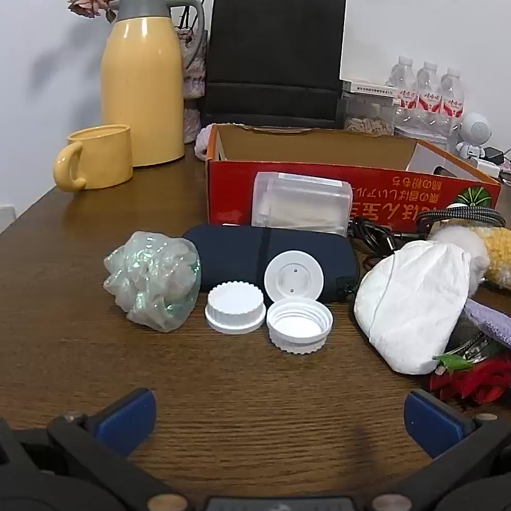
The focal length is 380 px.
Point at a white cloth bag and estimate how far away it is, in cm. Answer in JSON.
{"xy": [414, 312], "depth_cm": 23.6}
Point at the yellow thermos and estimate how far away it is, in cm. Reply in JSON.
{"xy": [142, 81], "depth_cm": 47.2}
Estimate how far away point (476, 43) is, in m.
0.662
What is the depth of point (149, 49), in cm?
45.0
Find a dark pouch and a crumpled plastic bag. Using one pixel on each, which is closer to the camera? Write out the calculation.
Dark pouch: at (245, 253), depth ≈ 27.5 cm
Crumpled plastic bag: at (152, 281), depth ≈ 21.9 cm
Depths: 21.9 < 27.5
Closer: crumpled plastic bag
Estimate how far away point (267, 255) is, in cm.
27.2
